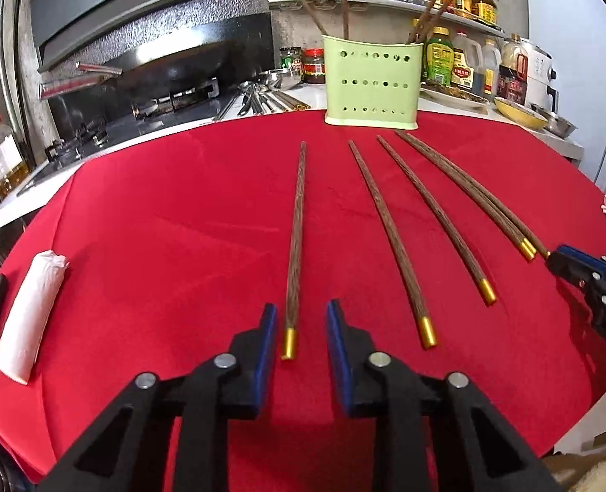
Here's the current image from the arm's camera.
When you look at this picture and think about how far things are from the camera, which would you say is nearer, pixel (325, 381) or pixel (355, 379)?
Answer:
Pixel (355, 379)
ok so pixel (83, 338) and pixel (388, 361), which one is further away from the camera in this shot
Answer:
Pixel (83, 338)
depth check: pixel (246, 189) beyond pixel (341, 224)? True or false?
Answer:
True
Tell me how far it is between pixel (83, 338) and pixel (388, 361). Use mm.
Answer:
180 millimeters
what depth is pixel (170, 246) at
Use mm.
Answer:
179 millimeters
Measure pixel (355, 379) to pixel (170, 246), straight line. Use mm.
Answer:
163 millimeters
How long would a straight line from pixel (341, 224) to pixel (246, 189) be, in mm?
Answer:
96 millimeters
